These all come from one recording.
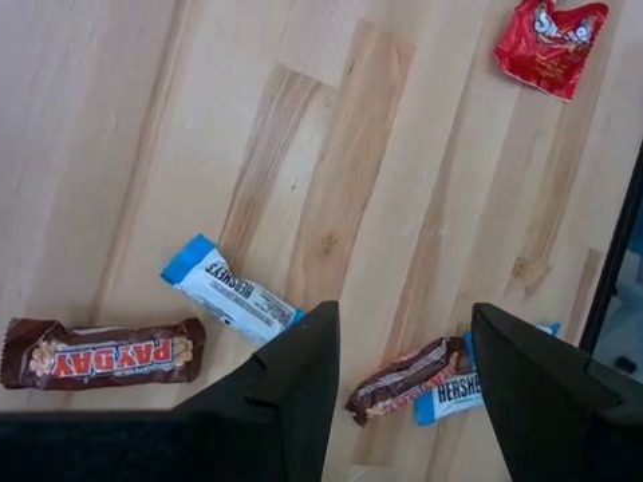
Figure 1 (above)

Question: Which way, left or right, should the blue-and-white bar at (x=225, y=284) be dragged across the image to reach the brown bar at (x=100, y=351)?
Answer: left

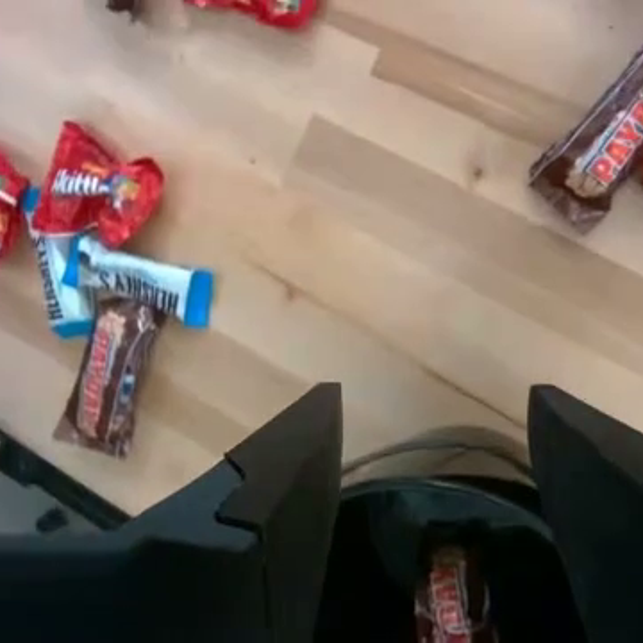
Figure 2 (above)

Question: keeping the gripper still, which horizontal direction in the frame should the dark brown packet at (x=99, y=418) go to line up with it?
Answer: right

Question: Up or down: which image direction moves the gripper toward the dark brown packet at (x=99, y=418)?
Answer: down

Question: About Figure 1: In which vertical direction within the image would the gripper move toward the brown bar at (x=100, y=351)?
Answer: down

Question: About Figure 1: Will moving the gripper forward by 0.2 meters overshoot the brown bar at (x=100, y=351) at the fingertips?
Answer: yep

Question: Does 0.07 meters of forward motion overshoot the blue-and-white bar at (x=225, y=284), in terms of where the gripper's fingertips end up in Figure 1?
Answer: nope

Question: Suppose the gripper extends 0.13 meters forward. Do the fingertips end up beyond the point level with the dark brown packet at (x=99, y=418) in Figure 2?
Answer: nope

